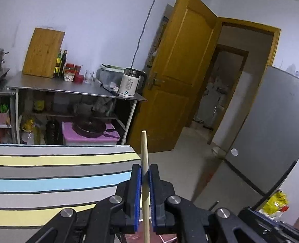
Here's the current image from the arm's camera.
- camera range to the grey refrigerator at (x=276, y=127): 77 cm
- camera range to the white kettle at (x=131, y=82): 128 cm
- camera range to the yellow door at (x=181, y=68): 163 cm
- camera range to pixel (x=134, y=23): 145 cm
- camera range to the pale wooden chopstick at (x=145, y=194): 11 cm
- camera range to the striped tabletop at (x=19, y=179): 31 cm
